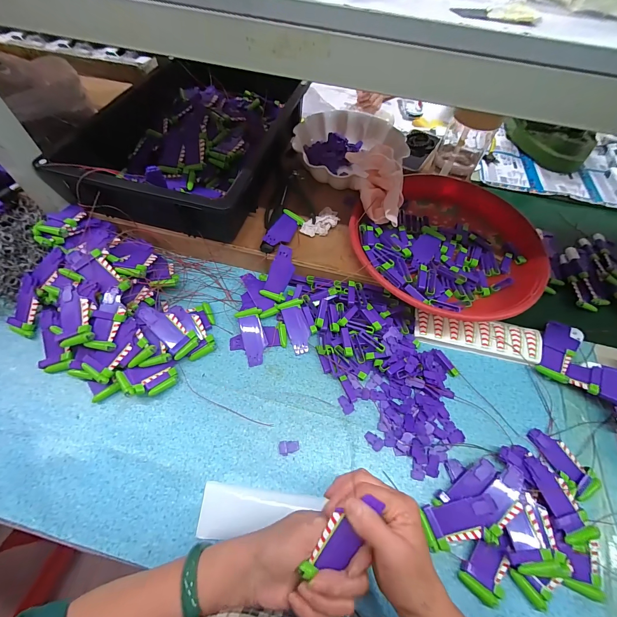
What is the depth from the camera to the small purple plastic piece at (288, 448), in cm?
39.6
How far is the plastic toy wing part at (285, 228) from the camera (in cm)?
49.9
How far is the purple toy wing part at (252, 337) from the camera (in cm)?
46.2
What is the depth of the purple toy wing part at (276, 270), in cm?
48.7
